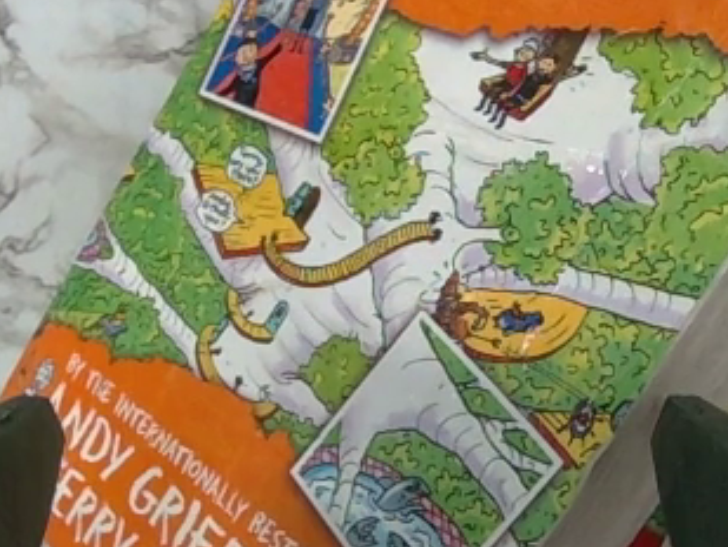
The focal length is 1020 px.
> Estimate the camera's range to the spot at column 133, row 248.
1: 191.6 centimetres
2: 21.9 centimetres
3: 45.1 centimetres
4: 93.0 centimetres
2: 21.9 centimetres
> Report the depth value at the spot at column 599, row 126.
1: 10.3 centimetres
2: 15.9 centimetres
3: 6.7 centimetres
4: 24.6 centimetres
2: 15.9 centimetres
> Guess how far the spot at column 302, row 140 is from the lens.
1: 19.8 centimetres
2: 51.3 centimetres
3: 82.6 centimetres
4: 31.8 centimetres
1: 19.8 centimetres
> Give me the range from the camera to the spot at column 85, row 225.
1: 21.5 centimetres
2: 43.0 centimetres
2: 43.0 centimetres
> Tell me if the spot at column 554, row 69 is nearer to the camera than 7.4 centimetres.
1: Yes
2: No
2: No
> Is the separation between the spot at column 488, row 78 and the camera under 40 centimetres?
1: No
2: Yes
2: Yes
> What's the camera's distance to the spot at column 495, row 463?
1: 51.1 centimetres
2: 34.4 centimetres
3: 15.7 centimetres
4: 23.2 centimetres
3: 15.7 centimetres
